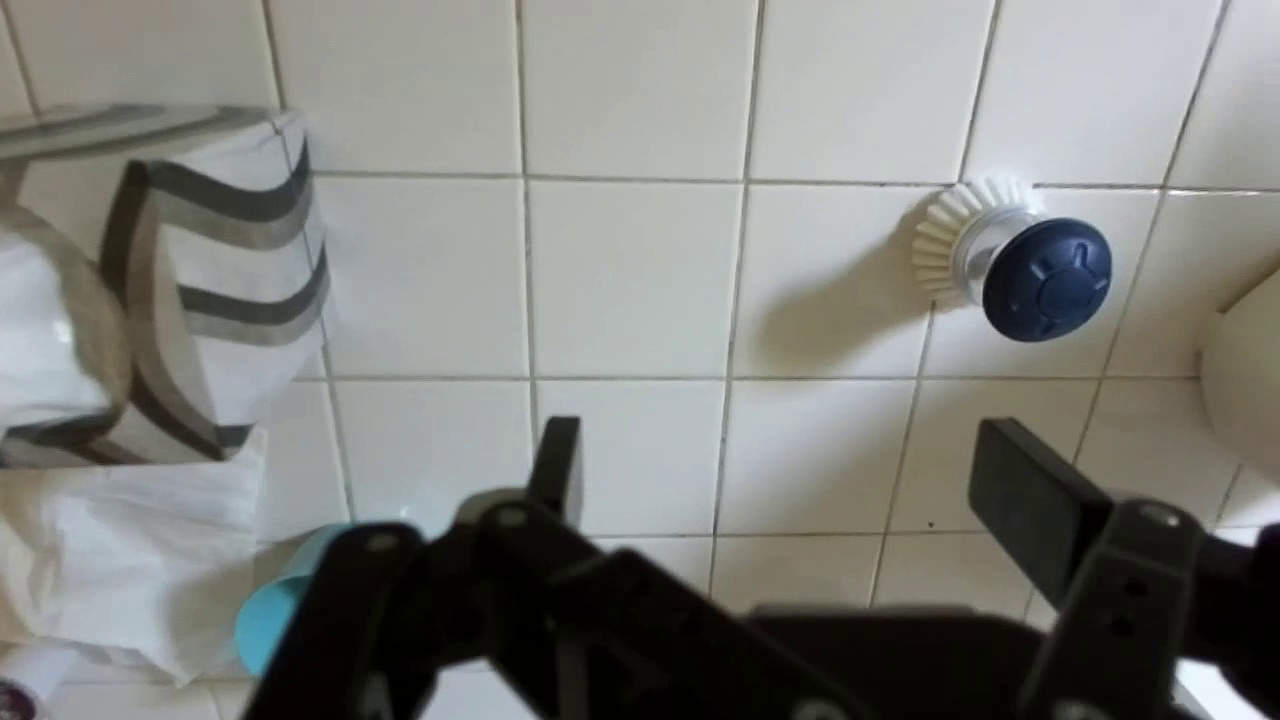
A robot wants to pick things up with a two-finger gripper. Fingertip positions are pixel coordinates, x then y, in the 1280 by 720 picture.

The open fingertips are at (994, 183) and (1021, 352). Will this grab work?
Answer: Yes

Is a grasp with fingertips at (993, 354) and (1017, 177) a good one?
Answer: Yes

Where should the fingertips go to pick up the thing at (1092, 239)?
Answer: [[966, 335], [1082, 192]]

